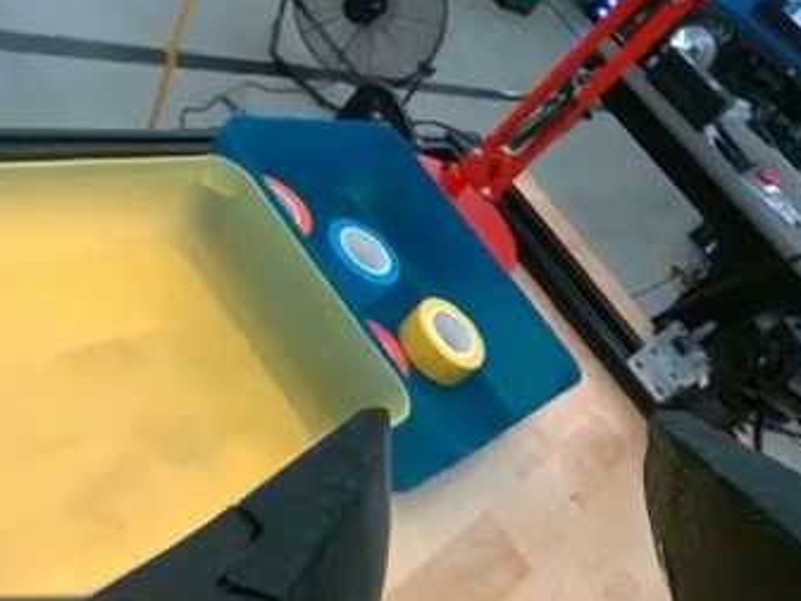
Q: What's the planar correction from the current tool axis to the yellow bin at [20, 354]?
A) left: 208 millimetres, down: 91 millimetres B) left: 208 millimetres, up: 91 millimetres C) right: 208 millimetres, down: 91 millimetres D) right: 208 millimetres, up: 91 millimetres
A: A) left: 208 millimetres, down: 91 millimetres
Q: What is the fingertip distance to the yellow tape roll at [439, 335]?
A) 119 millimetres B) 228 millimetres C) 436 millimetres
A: C) 436 millimetres
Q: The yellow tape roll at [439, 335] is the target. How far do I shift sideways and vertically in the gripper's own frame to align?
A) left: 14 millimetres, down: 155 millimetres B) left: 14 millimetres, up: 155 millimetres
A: A) left: 14 millimetres, down: 155 millimetres
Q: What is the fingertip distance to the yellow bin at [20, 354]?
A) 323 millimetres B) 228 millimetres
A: A) 323 millimetres
